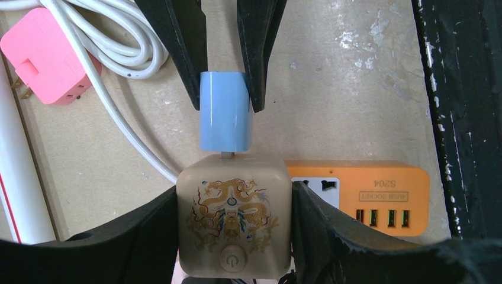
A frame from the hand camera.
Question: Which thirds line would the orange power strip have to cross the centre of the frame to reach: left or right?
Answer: left

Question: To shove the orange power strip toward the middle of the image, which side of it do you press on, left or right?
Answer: right

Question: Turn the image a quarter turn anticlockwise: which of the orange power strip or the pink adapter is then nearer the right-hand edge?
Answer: the orange power strip

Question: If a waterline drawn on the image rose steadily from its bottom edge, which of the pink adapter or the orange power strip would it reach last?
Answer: the pink adapter

